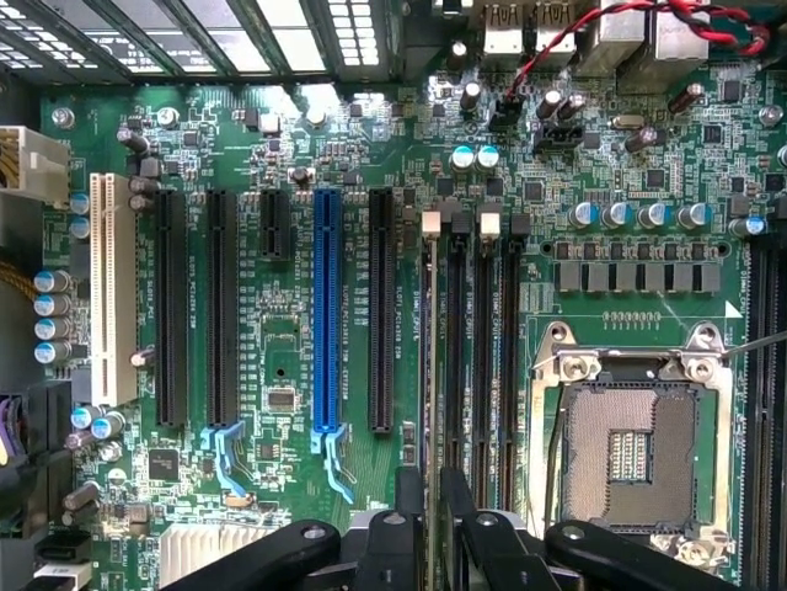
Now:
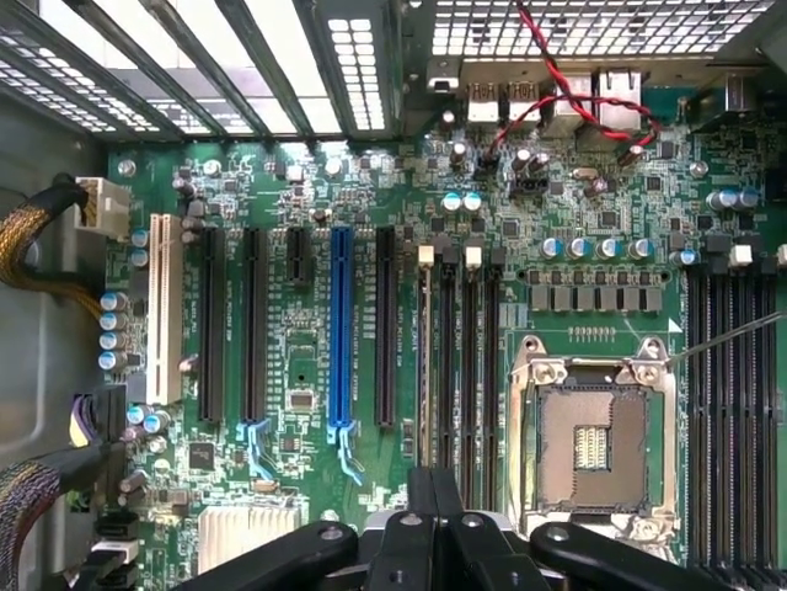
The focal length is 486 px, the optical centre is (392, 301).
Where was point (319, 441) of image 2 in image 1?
[302, 448]
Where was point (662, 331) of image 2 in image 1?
[717, 317]
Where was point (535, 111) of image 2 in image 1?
[569, 38]
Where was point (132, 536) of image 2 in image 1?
[82, 558]
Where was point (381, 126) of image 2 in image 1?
[375, 61]
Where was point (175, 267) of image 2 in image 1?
[122, 239]
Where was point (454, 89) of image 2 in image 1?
[467, 9]
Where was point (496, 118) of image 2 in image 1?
[519, 50]
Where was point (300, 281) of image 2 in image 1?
[276, 256]
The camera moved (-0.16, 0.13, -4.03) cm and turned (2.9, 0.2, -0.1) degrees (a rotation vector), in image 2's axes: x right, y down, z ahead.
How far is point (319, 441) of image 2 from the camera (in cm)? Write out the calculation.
In image 1: (302, 448)
Lens distortion: small
With the camera's turn undone = (302, 448) rotated by (-2.9, -0.2, 0.1) degrees = (298, 475)
Shift in y = 475 − 441 = 34 px
Pixels from centre = 475 − 301 = 174 px
Depth = (focal length × move down − pixels from centre × move ahead) / shift = (486 × 0.13 − 174 × (-4.03)) / 34 = (63.18 − (-701.22)) / 34 = 764.4 / 34 = 22.5 cm
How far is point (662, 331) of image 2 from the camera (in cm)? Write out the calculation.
In image 1: (717, 317)
Lens distortion: small
With the camera's turn undone = (717, 317) rotated by (-2.9, -0.2, 0.1) degrees = (715, 342)
Shift in x = 715 − 662 = 53 px
Pixels from centre = 715 − 392 = 323 px
Depth = (focal length × move right − pixels from centre × move ahead) / shift = (486 × (-0.16) − 323 × (-4.03)) / 53 = (-77.76 − (-1301.69)) / 53 = 1223.93 / 53 = 23.1 cm
